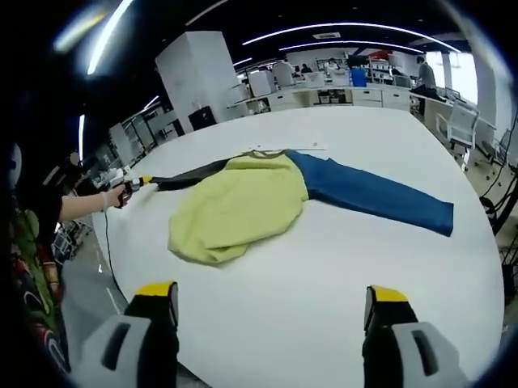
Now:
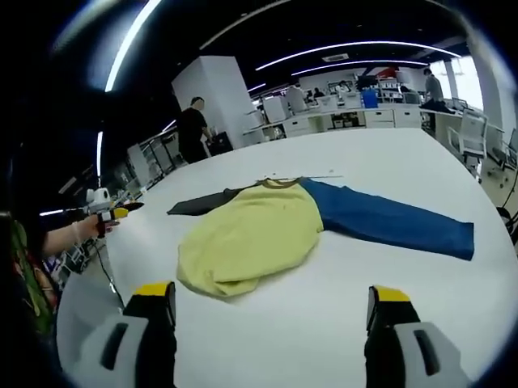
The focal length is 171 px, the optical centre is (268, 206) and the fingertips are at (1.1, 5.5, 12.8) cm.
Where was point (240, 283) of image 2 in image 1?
[230, 248]
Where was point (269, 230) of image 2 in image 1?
[256, 199]
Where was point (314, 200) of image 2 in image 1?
[300, 170]
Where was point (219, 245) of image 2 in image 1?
[209, 214]
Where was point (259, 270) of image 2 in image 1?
[248, 236]
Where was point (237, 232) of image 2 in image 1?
[226, 201]
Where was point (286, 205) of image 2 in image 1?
[272, 175]
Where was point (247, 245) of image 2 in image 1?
[235, 213]
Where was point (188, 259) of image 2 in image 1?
[178, 230]
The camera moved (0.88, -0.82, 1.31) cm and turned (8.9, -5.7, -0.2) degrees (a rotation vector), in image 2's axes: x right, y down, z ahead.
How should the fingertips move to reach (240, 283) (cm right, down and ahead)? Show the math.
Match in image 1: (230, 248)
Lens distortion: small
Without the rotation = (230, 248) rotated by (-8.9, 5.7, 0.2) degrees = (246, 276)
Disparity in y = 276 − 283 = -7 px, too small to triangulate
Estimated depth ≈ 23.8 cm
Right of the camera ≈ -4.3 cm
Down from the camera ≈ 11.7 cm
From the fingertips = (right, down, depth) − fingertips = (-4.3, 11.7, 23.8) − (1.1, 5.5, 12.8) = (-5.4, 6.2, 11.0) cm
Between the fingers? no
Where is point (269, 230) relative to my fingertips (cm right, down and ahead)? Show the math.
Match in image 1: (256, 199)
Lens distortion: small
Without the rotation = (256, 199) rotated by (-8.9, 5.7, 0.2) degrees = (273, 226)
Disparity in x = 273 − 269 = 4 px, too small to triangulate
Estimated depth ≈ 33.0 cm
Right of the camera ≈ 0.0 cm
Down from the camera ≈ 4.7 cm
From the fingertips = (right, down, depth) − fingertips = (0.0, 4.7, 33.0) − (1.1, 5.5, 12.8) = (-1.1, -0.8, 20.2) cm
Between the fingers? no
